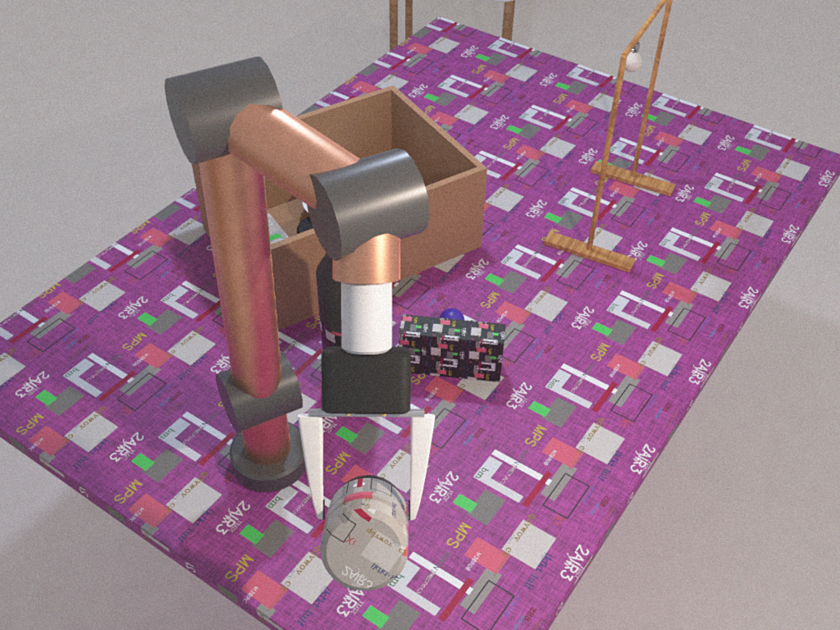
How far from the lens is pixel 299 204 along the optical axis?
1775mm

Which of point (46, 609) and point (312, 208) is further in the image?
point (46, 609)

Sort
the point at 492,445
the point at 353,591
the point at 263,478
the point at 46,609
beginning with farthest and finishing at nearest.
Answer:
the point at 46,609
the point at 492,445
the point at 263,478
the point at 353,591

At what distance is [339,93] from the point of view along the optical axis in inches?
80.86

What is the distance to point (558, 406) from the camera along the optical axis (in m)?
1.44

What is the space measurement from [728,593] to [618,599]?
0.24 meters

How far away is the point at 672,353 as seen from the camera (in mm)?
1522

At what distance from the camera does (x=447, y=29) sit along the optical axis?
2255 mm

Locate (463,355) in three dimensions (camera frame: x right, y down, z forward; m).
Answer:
(0.066, 0.061, 1.441)

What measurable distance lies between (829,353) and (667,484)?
26.67 inches

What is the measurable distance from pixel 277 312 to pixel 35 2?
3.08 meters

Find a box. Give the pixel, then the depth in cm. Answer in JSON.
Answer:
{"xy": [454, 347], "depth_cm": 143.1}

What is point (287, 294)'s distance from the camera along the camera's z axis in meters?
1.51

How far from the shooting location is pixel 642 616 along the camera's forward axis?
2.05 meters

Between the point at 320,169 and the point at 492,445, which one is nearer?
the point at 320,169

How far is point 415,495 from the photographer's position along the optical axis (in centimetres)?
93.5

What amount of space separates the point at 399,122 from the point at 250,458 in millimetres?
740

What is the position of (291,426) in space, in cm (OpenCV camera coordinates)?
(-18.3, 15.9, 136.3)
